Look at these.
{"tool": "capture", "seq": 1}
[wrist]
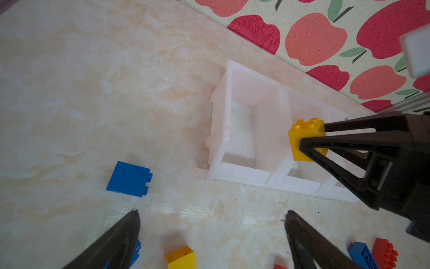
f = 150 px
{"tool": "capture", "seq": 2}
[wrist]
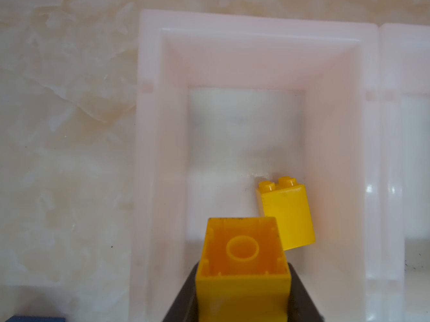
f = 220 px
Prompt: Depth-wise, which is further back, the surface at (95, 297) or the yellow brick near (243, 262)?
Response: The surface at (95, 297) lies farther out.

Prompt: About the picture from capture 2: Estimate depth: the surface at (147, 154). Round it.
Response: 11 cm from the camera.

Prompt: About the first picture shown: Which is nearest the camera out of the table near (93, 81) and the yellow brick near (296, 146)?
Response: The closer one is the yellow brick.

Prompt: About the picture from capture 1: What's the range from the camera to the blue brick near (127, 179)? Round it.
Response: Around 18 cm.

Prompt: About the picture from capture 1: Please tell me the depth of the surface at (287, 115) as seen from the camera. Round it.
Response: 27 cm or so.

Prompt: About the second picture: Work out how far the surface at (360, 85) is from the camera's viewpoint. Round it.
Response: 10 cm, roughly.

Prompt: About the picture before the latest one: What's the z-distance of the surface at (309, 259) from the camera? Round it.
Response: 8 cm or so.

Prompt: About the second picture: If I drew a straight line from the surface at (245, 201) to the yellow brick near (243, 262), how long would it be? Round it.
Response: Looks like 10 cm.

